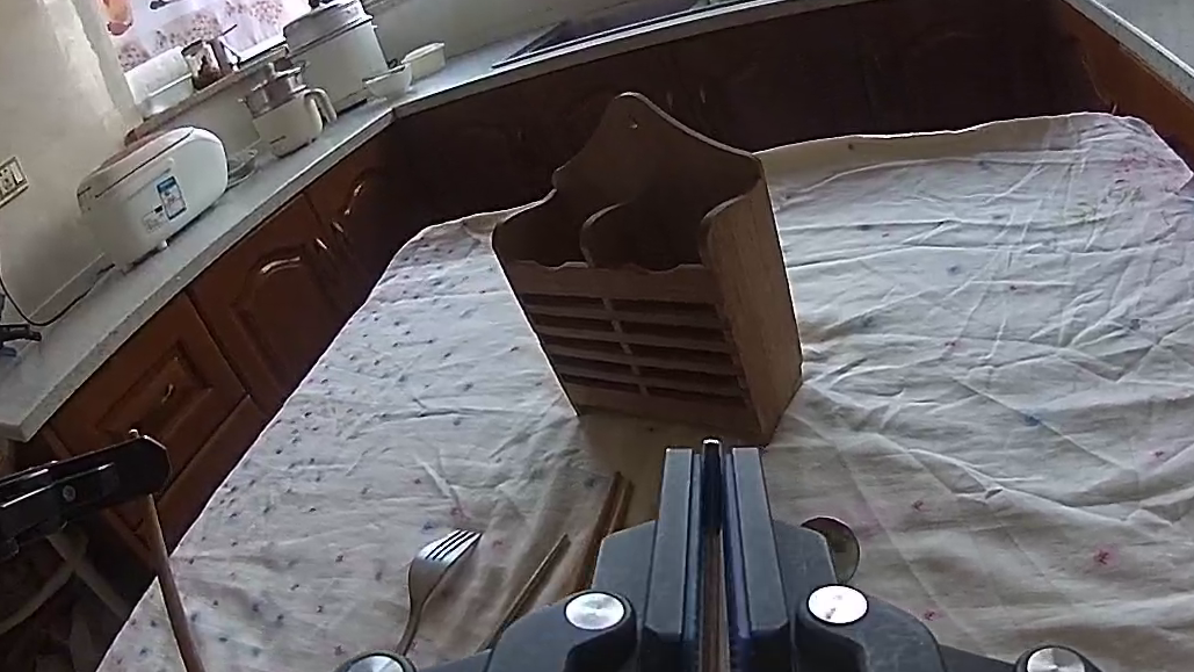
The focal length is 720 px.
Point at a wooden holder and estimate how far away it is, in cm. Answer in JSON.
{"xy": [651, 287], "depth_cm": 36.2}
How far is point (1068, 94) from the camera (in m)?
1.08
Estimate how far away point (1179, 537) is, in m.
0.25
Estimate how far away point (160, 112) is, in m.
1.41
